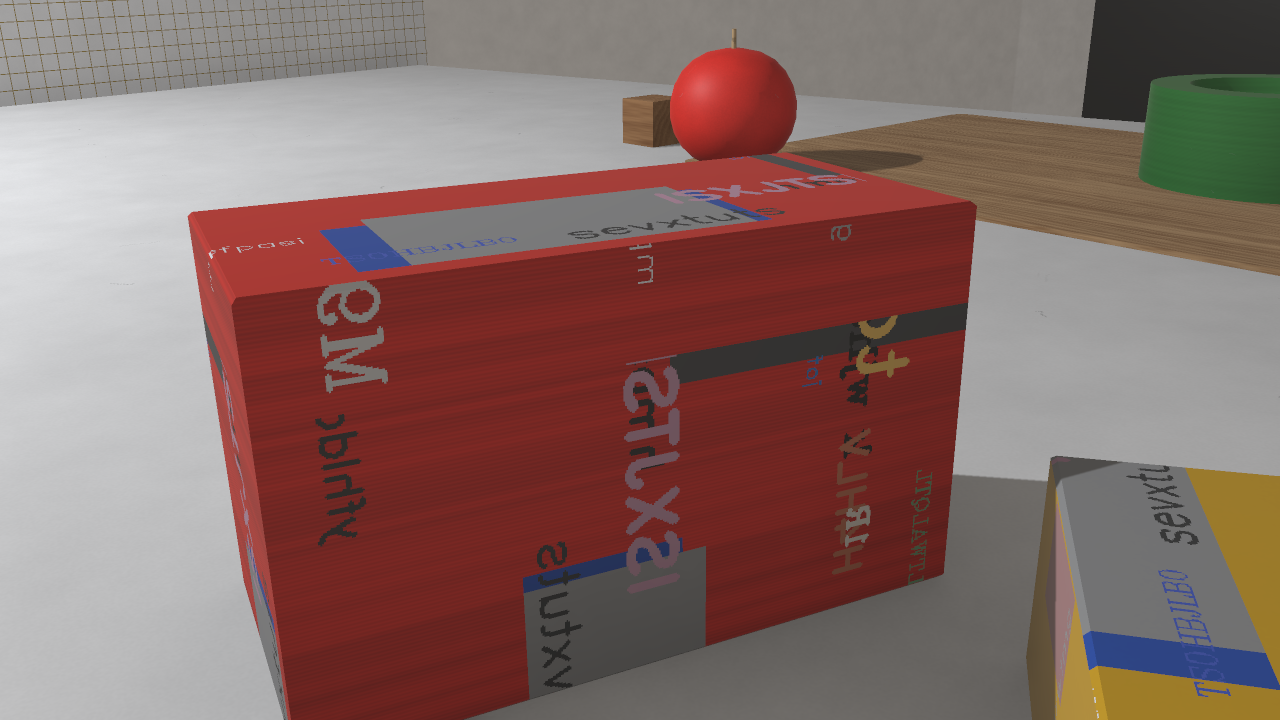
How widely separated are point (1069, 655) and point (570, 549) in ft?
0.247

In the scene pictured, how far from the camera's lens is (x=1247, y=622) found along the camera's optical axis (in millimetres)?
134

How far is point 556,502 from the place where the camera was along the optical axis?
0.571 feet

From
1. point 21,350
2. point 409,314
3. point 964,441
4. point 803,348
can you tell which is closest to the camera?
point 409,314

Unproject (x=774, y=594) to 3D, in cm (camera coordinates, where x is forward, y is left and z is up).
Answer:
(20.0, -2.4, -4.2)

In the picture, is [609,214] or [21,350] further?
[21,350]

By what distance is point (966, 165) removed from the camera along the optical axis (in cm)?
62.3

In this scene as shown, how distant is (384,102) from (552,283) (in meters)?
0.839

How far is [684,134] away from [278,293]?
47.6cm

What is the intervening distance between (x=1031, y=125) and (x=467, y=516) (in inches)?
27.00

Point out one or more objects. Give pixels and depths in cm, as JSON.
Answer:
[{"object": "block", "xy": [648, 121], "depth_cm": 70.6}]

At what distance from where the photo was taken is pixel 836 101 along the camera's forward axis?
0.915 metres

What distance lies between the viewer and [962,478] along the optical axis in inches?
10.22

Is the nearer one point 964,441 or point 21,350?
point 964,441

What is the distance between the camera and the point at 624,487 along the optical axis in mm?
179

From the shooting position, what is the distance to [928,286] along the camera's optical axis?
194 millimetres

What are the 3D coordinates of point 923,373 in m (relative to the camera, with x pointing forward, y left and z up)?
(0.200, -0.051, -0.002)

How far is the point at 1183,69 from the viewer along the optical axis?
2.066 metres
